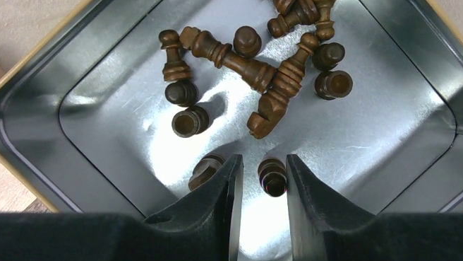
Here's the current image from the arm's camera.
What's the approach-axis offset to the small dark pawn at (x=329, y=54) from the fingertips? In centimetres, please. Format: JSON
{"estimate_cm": 4.4}
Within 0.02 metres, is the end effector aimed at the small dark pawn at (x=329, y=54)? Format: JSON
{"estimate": false}
